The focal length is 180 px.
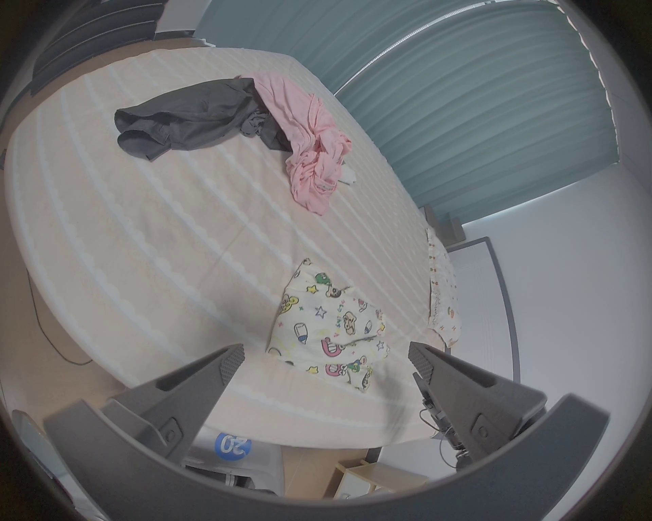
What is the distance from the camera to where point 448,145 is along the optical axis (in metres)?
1.06

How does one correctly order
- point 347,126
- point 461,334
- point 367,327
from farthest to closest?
1. point 461,334
2. point 347,126
3. point 367,327

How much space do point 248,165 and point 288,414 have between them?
0.50m

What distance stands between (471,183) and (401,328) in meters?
1.53

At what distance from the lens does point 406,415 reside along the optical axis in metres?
0.47

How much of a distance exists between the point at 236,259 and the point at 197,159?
21.1cm

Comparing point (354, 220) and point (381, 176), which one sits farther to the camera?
point (381, 176)

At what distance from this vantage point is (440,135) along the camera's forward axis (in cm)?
102.3

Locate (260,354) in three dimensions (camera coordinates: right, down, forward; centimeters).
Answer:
(-10.3, 15.1, 25.3)

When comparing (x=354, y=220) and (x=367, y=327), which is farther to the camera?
(x=354, y=220)

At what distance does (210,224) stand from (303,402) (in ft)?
1.17

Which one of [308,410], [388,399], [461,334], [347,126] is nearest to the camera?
[308,410]

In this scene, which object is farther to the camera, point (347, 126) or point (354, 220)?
point (347, 126)

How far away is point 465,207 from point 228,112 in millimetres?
1964

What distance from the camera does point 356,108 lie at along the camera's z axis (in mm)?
1092

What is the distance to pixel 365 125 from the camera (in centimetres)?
117.9

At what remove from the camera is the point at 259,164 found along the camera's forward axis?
1.166ft

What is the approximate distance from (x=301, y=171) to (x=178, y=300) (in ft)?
1.12

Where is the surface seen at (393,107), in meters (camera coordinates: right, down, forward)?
(0.509, -1.144, 1.002)

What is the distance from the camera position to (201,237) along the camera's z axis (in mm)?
241

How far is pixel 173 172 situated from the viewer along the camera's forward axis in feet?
0.73

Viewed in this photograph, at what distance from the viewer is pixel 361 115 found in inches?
44.28

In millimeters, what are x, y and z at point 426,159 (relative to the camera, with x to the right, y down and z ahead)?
(848, -844, 1223)
